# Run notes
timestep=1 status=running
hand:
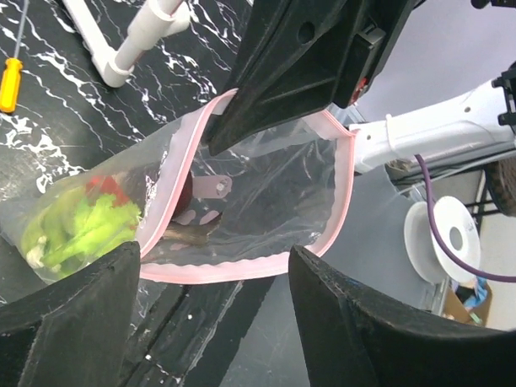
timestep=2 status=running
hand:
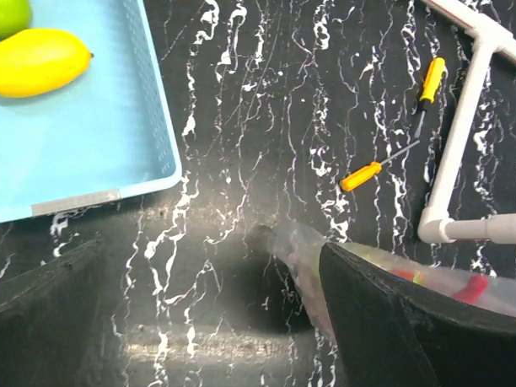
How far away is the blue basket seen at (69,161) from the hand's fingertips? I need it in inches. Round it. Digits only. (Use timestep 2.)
13

